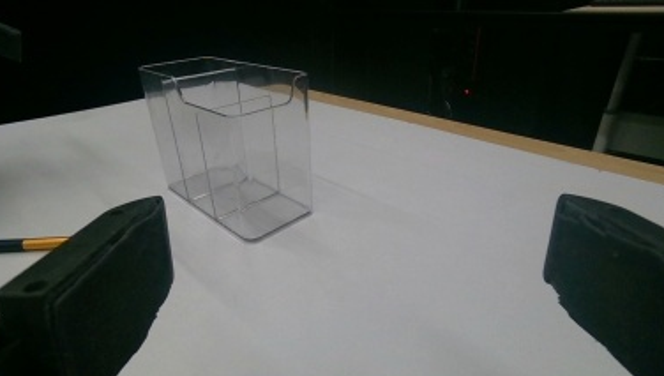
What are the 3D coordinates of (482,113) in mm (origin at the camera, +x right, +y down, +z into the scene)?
(784, -386, 2008)

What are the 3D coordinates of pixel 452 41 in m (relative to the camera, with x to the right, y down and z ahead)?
(0.636, -0.773, 2.024)

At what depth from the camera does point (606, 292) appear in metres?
0.070

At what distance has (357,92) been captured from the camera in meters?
1.805

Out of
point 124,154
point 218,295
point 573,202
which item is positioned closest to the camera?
point 573,202

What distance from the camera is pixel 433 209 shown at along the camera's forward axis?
0.948 feet

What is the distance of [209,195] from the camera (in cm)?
26.5

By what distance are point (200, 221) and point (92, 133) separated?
0.283 m

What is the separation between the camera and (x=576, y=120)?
1475mm

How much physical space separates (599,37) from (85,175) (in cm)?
161.1

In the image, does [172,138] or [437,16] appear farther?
[437,16]

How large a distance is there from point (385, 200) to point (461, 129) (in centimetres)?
24.4

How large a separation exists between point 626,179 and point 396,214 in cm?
21.1

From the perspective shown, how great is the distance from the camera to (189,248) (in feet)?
0.814

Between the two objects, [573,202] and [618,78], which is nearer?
[573,202]

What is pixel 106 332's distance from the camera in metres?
0.069

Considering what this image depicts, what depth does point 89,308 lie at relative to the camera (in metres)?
0.064

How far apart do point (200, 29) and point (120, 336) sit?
1.128m

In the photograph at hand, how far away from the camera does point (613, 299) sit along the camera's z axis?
69 mm

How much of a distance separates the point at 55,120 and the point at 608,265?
616 millimetres

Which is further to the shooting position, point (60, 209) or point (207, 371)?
point (60, 209)

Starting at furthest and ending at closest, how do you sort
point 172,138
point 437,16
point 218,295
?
point 437,16 > point 172,138 > point 218,295

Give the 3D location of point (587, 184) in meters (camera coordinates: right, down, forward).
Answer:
(0.212, -0.003, 0.322)
